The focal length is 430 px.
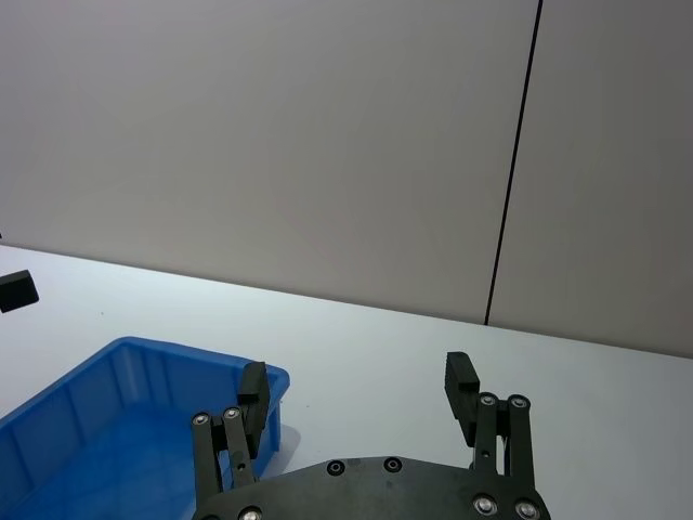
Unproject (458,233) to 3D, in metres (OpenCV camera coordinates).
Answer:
(0.147, -0.035, 0.551)

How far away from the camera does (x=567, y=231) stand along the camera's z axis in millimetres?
509

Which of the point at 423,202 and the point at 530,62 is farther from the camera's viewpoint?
the point at 423,202

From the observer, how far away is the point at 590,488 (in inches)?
13.70

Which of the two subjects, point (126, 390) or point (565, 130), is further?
point (565, 130)

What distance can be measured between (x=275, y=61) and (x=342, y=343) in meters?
0.366

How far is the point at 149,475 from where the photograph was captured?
1.137 feet

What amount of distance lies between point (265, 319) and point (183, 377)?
19.4 centimetres

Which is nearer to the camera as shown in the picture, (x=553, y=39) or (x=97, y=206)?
(x=553, y=39)

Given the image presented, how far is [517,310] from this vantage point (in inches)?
22.32

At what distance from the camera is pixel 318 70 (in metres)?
0.525

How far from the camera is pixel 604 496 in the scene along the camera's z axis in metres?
0.342

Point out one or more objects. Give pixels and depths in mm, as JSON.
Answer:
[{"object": "box", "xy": [119, 401], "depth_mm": 402}]

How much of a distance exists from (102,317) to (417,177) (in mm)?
461

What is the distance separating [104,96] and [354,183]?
39.7 cm

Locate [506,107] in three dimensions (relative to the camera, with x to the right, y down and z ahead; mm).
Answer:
(183, -173, 480)

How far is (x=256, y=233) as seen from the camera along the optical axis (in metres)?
0.639

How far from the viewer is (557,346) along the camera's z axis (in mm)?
535
